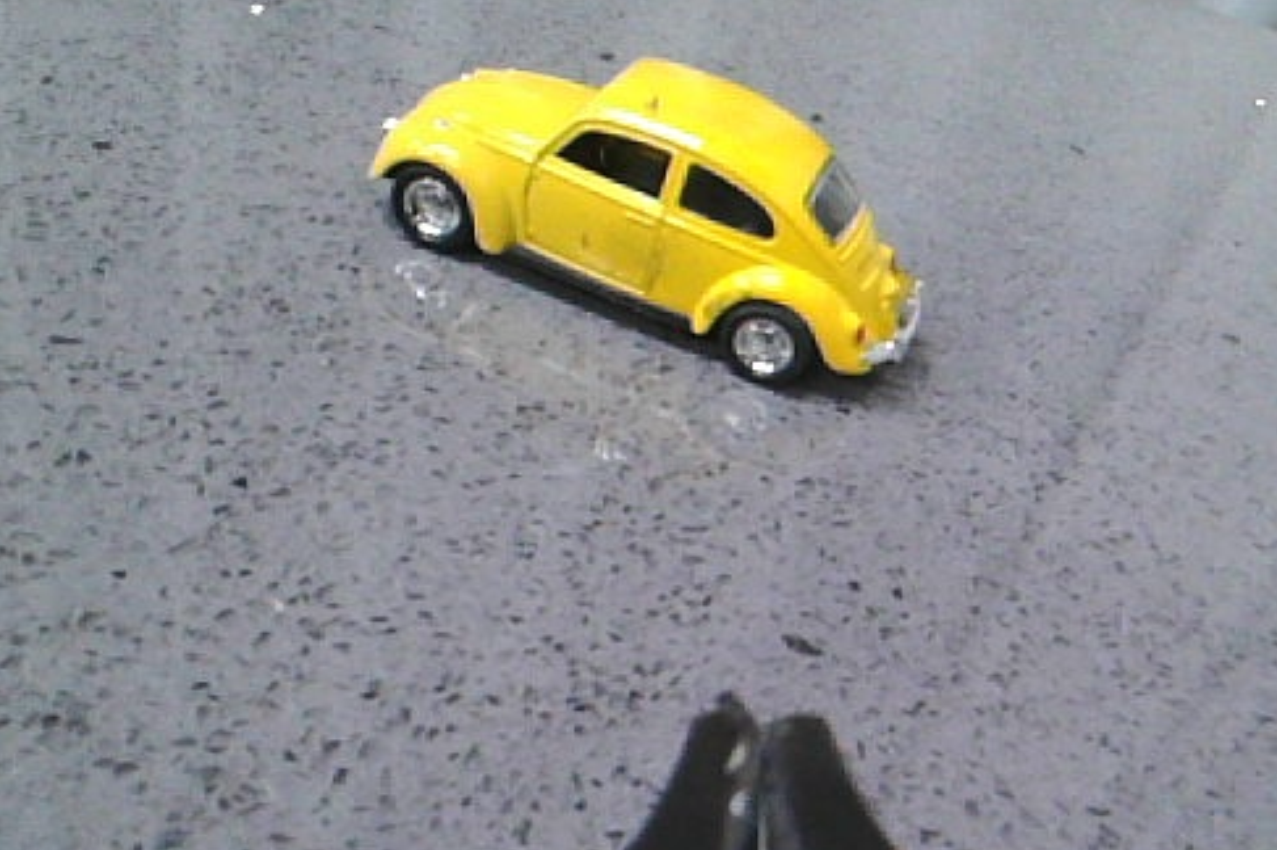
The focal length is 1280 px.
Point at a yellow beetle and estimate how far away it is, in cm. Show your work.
Location: (675, 190)
Endpoints: (422, 99), (919, 303)
Apparent span = sqrt((919 - 422)^2 + (303 - 99)^2) = 537 px
Physical span: about 10.6 cm
Distance from the camera = focal length * physical span / apparent span = 1280 * 10.6 / 537 = 25.3 cm
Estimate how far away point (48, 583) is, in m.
0.167
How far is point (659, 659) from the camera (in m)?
0.187
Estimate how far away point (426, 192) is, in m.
0.250
